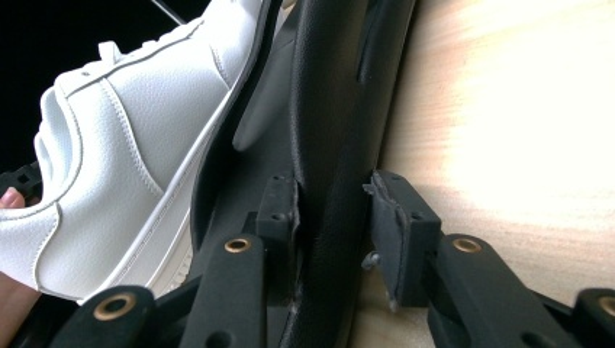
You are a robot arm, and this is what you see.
Input: Measure how far the point at (547,151) and the point at (334,206) are from each other. (Unit: inches) Digits only.
Output: 2.5
Input: How far do you reckon the point at (109,152) is from the point at (193,106) (inches)? Digits only.
Output: 2.2
Input: Give me the range from the camera to the point at (193,106). (Unit: inches) Digits only.
Output: 7.7
Input: Need to know the nearer one: the point at (109,152) or the point at (547,151).
Output: point at (547,151)
